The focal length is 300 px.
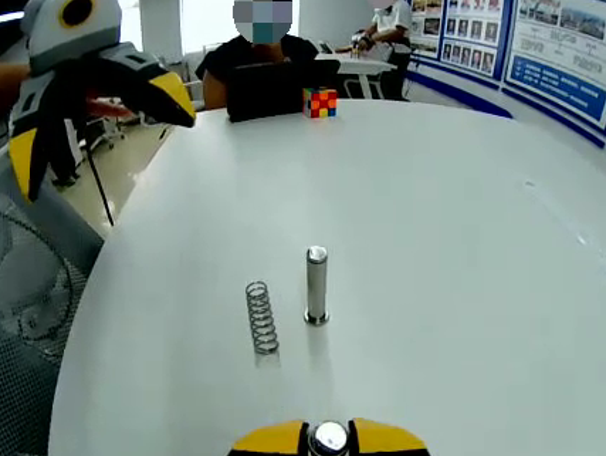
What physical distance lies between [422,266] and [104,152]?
160.87 inches

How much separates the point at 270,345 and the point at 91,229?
25.6cm

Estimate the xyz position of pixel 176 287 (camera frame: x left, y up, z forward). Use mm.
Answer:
(102, -44, 223)

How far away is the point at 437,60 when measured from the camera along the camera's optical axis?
303.4 cm

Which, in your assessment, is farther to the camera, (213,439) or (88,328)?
(88,328)

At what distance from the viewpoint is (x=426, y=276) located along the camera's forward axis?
22.4 centimetres

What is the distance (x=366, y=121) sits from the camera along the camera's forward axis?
1.854ft

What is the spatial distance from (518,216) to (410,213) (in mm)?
152

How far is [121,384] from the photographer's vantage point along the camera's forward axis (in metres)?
0.153

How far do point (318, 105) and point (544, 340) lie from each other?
1.785 feet

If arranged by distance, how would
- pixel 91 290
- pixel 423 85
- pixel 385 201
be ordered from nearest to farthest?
pixel 91 290, pixel 385 201, pixel 423 85

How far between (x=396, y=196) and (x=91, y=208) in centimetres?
248.8

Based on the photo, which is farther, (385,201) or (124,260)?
(385,201)

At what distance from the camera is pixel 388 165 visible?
0.391m

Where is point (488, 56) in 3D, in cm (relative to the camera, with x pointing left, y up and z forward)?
(-171.7, 180.0, 217.6)

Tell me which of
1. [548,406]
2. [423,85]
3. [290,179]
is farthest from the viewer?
[423,85]

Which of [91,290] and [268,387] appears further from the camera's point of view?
[91,290]

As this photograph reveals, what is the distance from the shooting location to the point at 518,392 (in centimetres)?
13.4

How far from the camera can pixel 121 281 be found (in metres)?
0.231

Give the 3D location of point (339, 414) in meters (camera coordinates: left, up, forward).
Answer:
(-0.019, -0.101, 0.140)

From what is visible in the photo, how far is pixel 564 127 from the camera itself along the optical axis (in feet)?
5.049

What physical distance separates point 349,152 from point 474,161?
212 mm

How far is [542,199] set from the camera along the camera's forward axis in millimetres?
346
